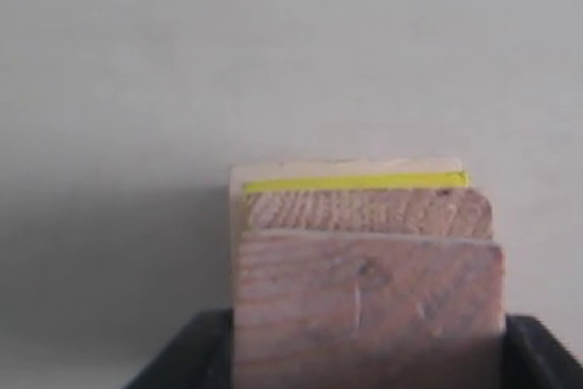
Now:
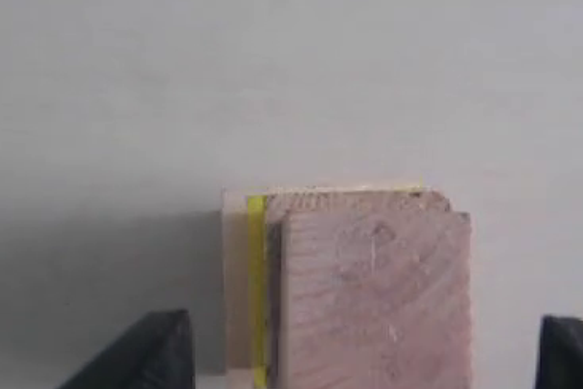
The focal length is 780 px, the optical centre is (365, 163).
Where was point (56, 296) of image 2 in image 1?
[56, 275]
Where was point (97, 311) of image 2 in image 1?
[101, 293]
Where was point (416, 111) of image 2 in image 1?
[457, 73]
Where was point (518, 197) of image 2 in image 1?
[572, 172]
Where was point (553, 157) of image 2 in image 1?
out of view
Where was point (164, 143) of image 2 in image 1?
[173, 109]
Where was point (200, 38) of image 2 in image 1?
out of view
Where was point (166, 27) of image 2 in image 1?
out of view
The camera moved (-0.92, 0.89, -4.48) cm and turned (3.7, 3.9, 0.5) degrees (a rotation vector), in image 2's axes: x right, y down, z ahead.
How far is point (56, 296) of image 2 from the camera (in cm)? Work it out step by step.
Same point in image 1: (56, 275)
Lens distortion: small
With the camera's turn undone = (56, 275) rotated by (-3.7, -3.9, -0.5) degrees = (-10, 334)
Shift in x = -10 - 56 = -66 px
Pixels from centre = -10 - 365 = -375 px
Depth = (focal length · move right - pixels from centre · move ahead) / shift = (780 · (-0.92) - (-375) · (-4.48)) / (-66) = (-717.6 - 1680) / (-66) = -2397.6 / (-66) = 36.3 cm
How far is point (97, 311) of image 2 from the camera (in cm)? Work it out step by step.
Same point in image 1: (101, 293)
Lens distortion: small
With the camera's turn undone = (101, 293) rotated by (-3.7, -3.9, -0.5) degrees = (38, 352)
Shift in x = 38 - 97 = -59 px
Pixels from centre = 38 - 365 = -327 px
Depth = (focal length · move right - pixels from centre · move ahead) / shift = (780 · (-0.92) - (-327) · (-4.48)) / (-59) = (-717.6 - 1464.96) / (-59) = -2182.56 / (-59) = 37.0 cm
